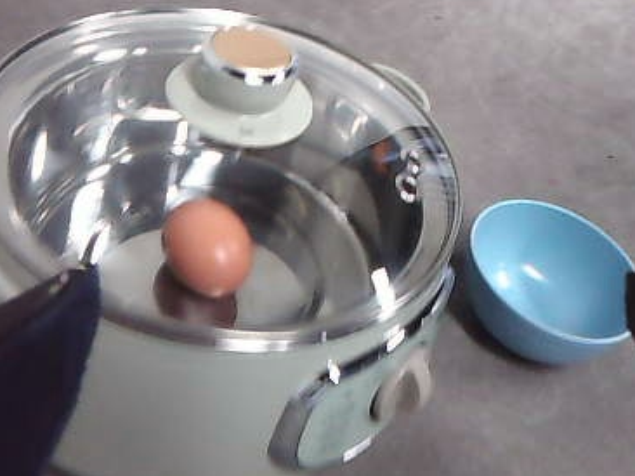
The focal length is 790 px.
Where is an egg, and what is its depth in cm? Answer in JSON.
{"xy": [205, 237], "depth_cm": 41.6}
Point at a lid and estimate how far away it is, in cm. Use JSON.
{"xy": [136, 113], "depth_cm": 44.9}
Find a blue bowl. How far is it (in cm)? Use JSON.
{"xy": [545, 289], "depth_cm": 54.4}
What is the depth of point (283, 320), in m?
0.463
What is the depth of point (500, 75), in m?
0.793
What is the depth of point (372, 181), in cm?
47.0
